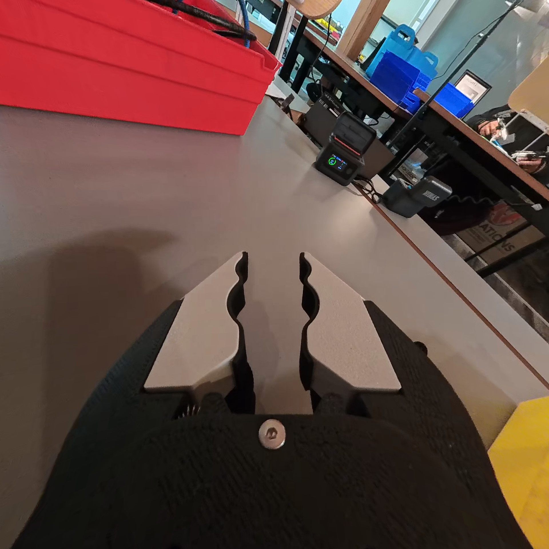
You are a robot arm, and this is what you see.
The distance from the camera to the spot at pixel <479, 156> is 1.3 metres.
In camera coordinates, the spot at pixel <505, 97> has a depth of 2.5 metres.
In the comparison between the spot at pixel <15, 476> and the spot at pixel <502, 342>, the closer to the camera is the spot at pixel <15, 476>.
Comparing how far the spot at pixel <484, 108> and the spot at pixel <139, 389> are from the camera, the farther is the spot at pixel <484, 108>.
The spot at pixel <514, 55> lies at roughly 2.4 metres from the camera.
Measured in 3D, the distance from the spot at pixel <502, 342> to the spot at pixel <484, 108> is 3.6 metres.
